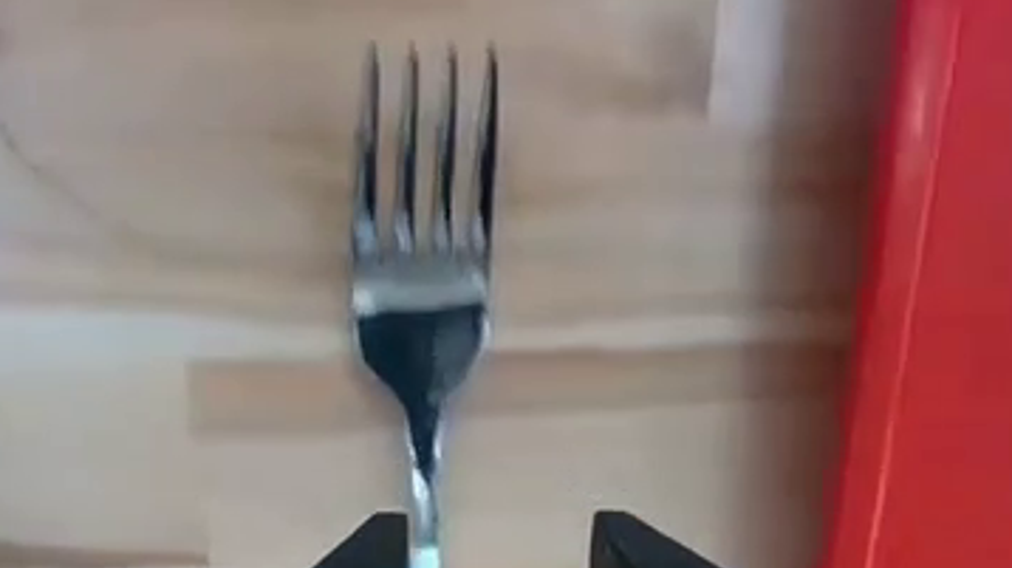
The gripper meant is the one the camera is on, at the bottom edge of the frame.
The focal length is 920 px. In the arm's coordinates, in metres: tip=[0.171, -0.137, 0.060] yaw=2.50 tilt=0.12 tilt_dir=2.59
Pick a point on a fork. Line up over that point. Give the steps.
Fork: pixel (416, 267)
Spot straight below the gripper: (435, 371)
Error right in the picture: about -0.004 m
Error up in the picture: about 0.020 m
Picture right, in the arm's axes = (cos(yaw), sin(yaw)) = (cos(2.50), sin(2.50)) = (-0.801, 0.598)
Picture up, in the arm's axes = (-sin(yaw), cos(yaw)) = (-0.598, -0.801)
Move = error right * picture right + error up * picture up = -0.004 * (-0.801, 0.598) + 0.020 * (-0.598, -0.801) = (-0.009, -0.018) m
Goal = tip + move = (0.171, -0.137) + (-0.009, -0.018) = (0.162, -0.155) m
Distance to move = sqrt((-0.009)^2 + (-0.018)^2) = 0.02012 m
Lined up before moving (within 0.02 m)? 0.02012 >= 0.02, so no
